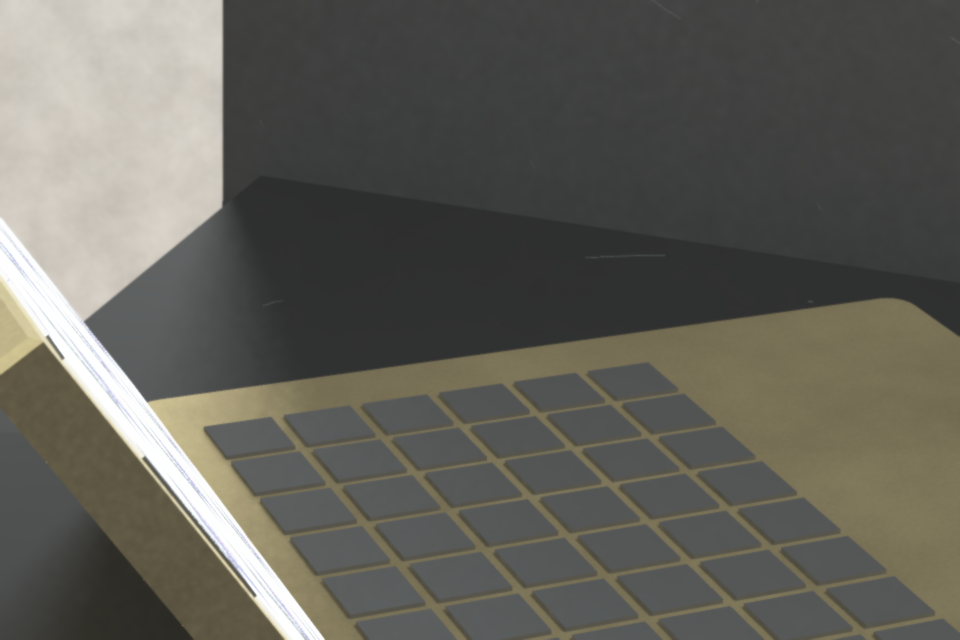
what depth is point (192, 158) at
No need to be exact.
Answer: ~2.66 metres
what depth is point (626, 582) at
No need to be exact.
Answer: ~0.59 metres
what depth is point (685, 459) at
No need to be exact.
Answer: ~0.64 metres
